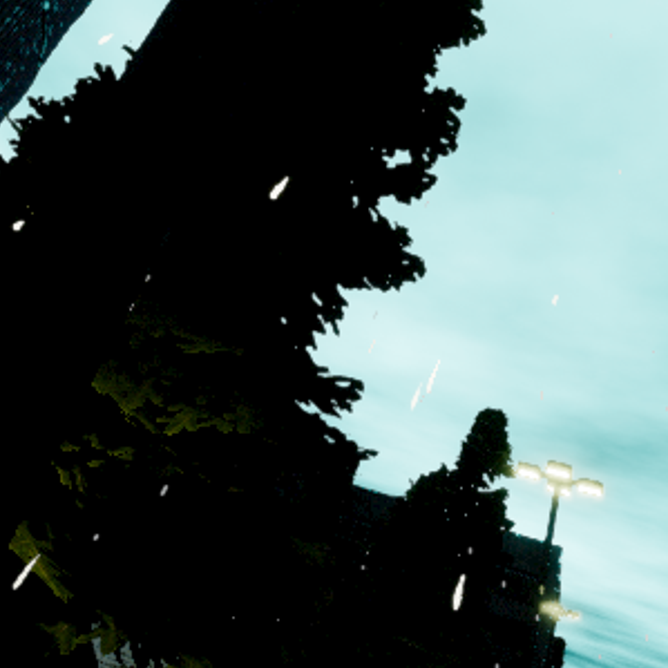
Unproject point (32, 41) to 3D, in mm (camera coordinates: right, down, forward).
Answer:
(-5431, -5281, 11853)

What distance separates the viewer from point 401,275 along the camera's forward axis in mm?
9735

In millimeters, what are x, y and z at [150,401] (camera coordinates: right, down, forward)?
(-2095, 689, 8180)

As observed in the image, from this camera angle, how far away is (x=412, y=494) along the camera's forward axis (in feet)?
106

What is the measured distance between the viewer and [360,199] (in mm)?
11207

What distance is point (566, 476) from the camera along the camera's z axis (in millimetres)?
22561

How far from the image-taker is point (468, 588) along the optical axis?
28611mm

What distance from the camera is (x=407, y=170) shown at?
10.4 meters

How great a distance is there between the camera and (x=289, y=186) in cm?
989

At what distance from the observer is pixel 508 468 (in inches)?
1294

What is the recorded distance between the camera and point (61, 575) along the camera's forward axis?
6.79 metres
